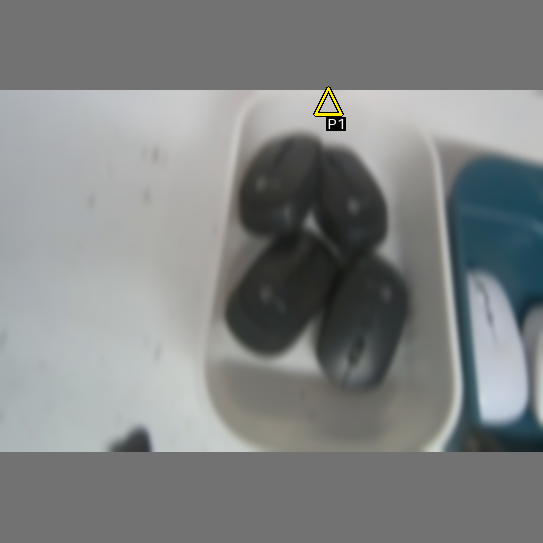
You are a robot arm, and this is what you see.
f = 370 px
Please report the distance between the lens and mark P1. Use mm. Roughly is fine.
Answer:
307
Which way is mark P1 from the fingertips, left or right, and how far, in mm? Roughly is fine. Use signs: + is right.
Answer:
20
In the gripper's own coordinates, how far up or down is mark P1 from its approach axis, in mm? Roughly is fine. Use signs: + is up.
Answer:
40
